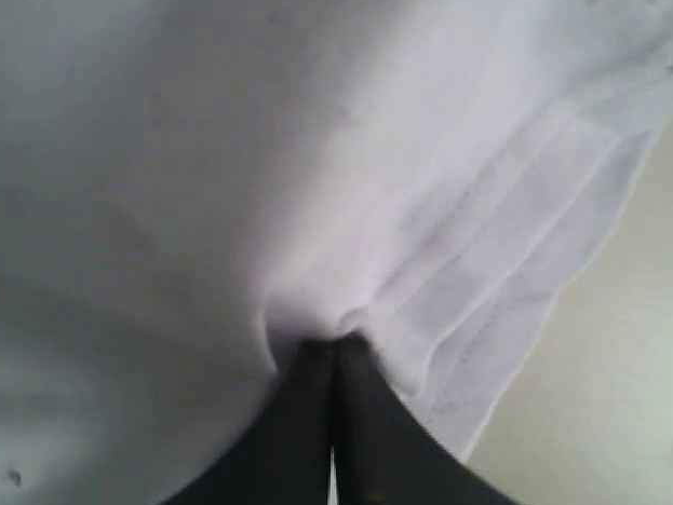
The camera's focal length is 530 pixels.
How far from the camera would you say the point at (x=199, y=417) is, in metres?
0.118 metres.
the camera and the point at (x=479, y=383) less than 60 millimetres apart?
No.
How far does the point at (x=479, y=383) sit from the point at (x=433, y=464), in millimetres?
68 millimetres.
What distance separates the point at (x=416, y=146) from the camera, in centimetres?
11.5 centimetres.
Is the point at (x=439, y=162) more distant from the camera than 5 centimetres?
Yes.
